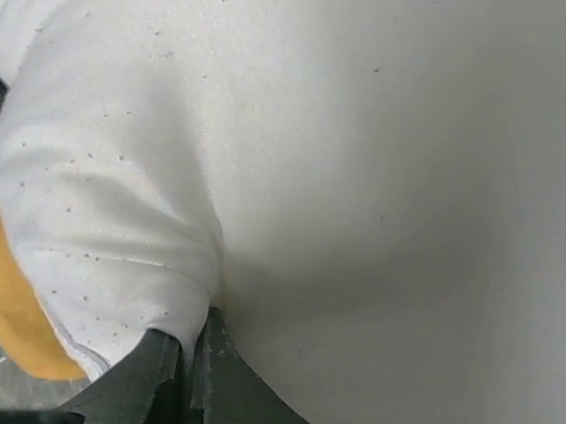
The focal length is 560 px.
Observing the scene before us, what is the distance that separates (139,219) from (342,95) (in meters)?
0.064

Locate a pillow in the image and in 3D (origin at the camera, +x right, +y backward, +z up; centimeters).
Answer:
(406, 121), at (3.4, -16.1, 2.5)

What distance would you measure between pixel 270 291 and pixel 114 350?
4.6cm

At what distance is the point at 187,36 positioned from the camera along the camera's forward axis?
150 mm

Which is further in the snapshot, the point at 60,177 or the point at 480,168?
the point at 480,168

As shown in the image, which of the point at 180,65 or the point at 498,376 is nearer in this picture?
the point at 180,65

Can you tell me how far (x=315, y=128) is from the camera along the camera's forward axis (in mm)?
155

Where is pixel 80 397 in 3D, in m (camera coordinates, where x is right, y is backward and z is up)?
(-0.031, -0.081, -0.029)

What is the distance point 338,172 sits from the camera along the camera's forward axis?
0.156 m

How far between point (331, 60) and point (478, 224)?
0.213 ft

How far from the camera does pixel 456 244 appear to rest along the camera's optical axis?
0.169 metres

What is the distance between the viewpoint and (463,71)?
0.165m

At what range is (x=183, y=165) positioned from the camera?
146mm

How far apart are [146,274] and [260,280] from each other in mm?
34

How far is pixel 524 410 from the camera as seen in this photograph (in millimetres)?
178

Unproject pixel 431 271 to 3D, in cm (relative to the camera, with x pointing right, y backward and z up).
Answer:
(4.3, -16.8, -1.8)

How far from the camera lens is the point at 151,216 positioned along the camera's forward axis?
5.41 inches
